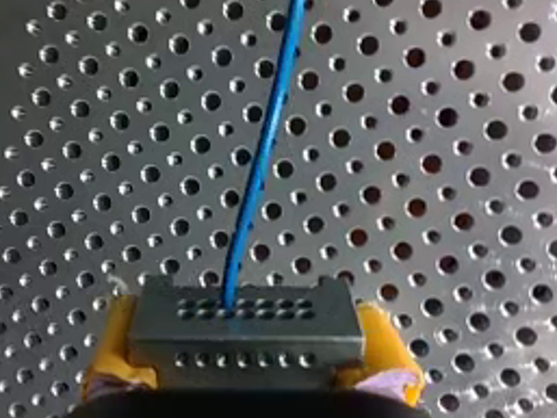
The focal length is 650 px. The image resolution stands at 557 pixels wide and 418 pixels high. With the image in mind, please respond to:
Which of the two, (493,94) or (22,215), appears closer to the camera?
(493,94)

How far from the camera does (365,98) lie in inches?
11.25

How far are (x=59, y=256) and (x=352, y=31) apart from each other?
174mm

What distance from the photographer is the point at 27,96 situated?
306mm

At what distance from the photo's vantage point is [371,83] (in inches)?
11.19

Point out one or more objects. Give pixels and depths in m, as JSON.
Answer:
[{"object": "grey connector", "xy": [245, 323], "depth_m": 0.117}]

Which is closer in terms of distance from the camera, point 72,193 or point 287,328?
point 287,328

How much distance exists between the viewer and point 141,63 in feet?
0.972

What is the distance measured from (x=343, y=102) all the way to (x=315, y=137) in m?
0.019

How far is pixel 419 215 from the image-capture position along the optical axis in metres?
0.293

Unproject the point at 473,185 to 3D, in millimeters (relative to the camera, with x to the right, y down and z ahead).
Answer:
(83, -10, 285)

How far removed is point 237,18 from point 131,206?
10.0 cm

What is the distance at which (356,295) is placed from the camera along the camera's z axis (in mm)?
300

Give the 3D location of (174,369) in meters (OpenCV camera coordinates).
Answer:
(-0.019, 0.029, 0.116)

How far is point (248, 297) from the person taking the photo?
0.124m

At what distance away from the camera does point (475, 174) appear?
288 millimetres

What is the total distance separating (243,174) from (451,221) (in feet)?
0.307

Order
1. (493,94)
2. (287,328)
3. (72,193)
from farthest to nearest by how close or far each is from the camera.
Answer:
(72,193), (493,94), (287,328)
